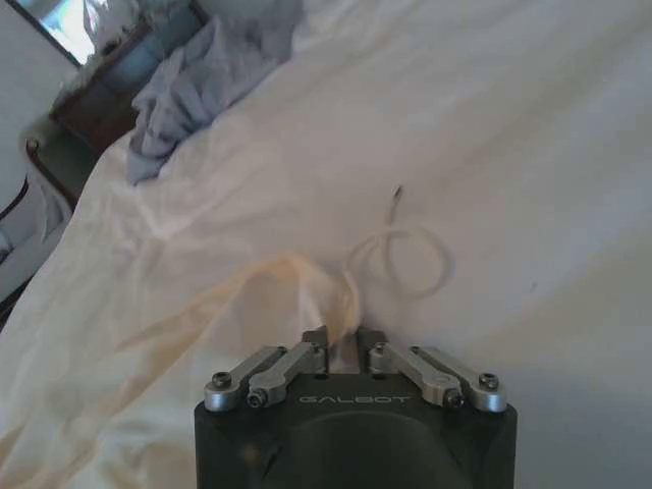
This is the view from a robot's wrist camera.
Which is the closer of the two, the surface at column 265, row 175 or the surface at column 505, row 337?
the surface at column 505, row 337
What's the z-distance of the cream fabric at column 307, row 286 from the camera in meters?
0.256 m
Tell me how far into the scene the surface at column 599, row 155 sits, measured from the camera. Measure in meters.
0.219 m
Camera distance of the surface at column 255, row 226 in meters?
0.392 m
